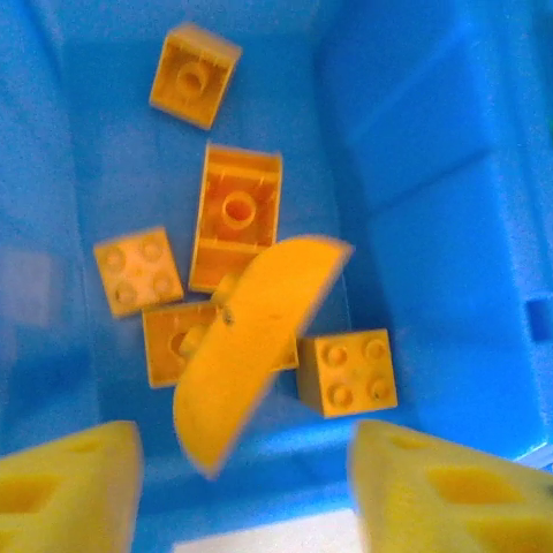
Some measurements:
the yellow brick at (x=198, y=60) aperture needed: 0.032 metres
